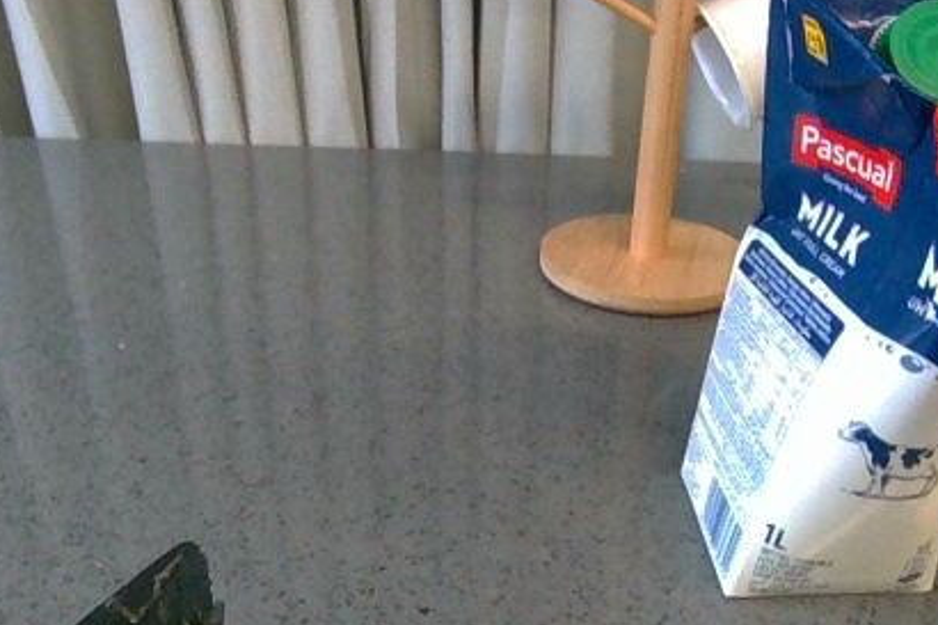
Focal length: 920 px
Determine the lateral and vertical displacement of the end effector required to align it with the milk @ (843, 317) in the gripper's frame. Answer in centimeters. right 9.1 / down 5.0
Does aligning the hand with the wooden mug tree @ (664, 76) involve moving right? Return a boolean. True
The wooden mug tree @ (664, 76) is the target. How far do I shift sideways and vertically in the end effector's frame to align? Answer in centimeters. right 7.9 / down 3.9
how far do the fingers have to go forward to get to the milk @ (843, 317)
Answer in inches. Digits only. 6.2
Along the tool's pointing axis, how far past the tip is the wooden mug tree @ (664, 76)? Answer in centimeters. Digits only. 41.1
